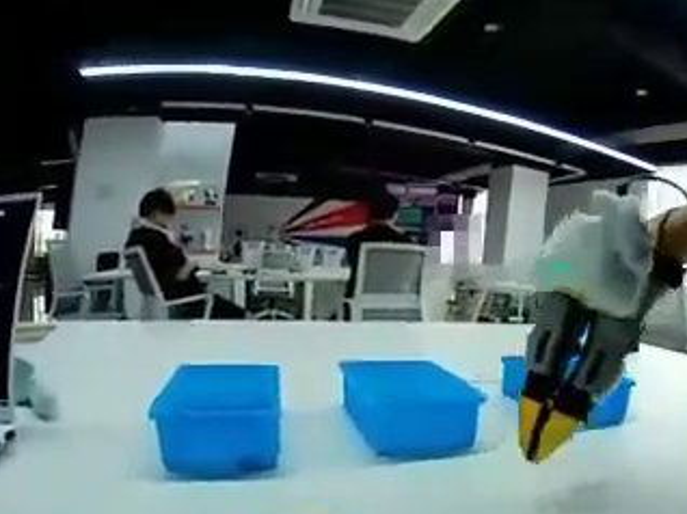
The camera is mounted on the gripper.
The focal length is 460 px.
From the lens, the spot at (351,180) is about 18.2 ft away.
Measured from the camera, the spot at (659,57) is 8.1 ft away.
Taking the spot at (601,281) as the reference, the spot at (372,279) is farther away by 8.2 ft.
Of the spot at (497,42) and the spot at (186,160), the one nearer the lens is the spot at (497,42).
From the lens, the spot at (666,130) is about 11.7 ft away.
